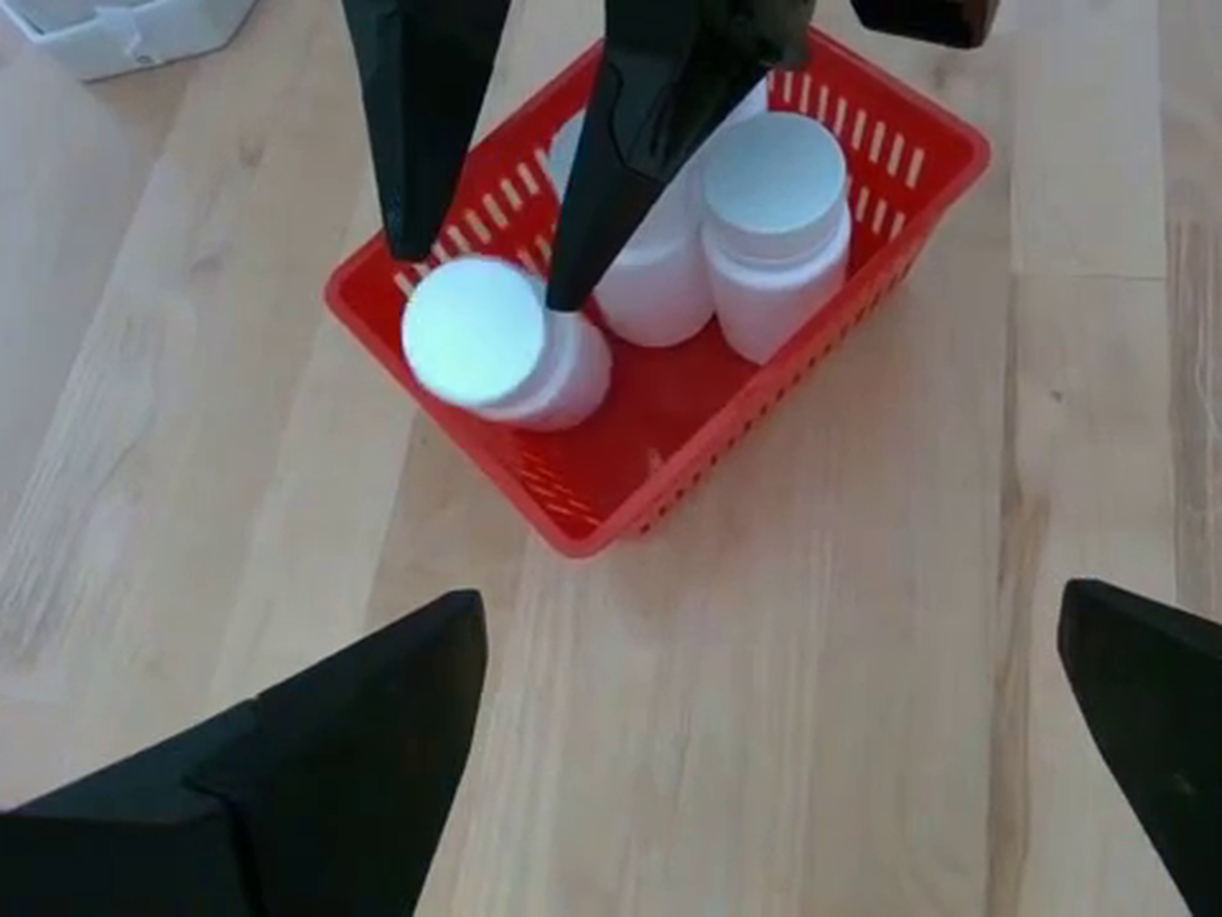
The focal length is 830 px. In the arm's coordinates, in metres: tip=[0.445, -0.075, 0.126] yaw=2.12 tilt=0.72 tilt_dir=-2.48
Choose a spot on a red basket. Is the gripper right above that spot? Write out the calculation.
Red basket: pixel (591, 480)
Where the gripper would land: (775, 700)
Offset right in the image: about -0.054 m
Offset up in the image: about 0.067 m
Image right, in the arm's axes = (cos(yaw), sin(yaw)) = (cos(2.12), sin(2.12)) = (-0.522, 0.853)
Image up, in the arm's axes = (-sin(yaw), cos(yaw)) = (-0.853, -0.522)
Move = offset right * image right + offset up * image up = -0.054 * (-0.522, 0.853) + 0.067 * (-0.853, -0.522) = (-0.029, -0.081) m
Target = tip + move = (0.445, -0.075) + (-0.029, -0.081) = (0.416, -0.156) m
Distance to move = sqrt((-0.029)^2 + (-0.081)^2) = 0.086 m
Lined up (within 0.02 m)? 0.086 >= 0.02, so no
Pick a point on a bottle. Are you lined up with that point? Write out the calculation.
Bottle: pixel (777, 166)
Where the gripper would land: (775, 700)
Offset right in the image: about 0.006 m
Offset up in the image: about 0.117 m
Image right, in the arm's axes = (cos(yaw), sin(yaw)) = (cos(2.12), sin(2.12)) = (-0.522, 0.853)
Image up, in the arm's axes = (-sin(yaw), cos(yaw)) = (-0.853, -0.522)
Move = offset right * image right + offset up * image up = 0.006 * (-0.522, 0.853) + 0.117 * (-0.853, -0.522) = (-0.103, -0.056) m
Target = tip + move = (0.445, -0.075) + (-0.103, -0.056) = (0.342, -0.131) m
Distance to move = sqrt((-0.103)^2 + (-0.056)^2) = 0.117 m
Lined up (within 0.02 m)? 0.117 >= 0.02, so no
